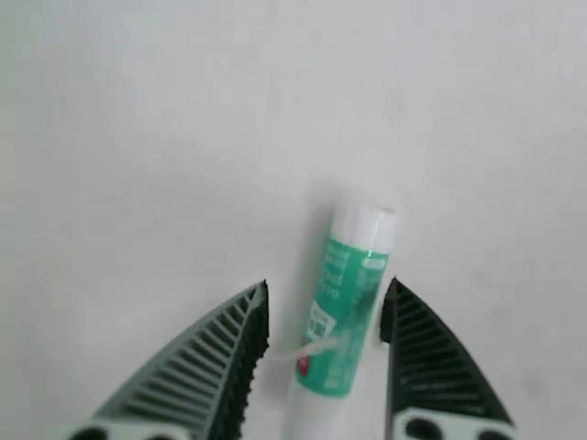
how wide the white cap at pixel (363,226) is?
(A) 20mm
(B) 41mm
(A) 20mm
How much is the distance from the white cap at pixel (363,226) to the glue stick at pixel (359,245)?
6mm
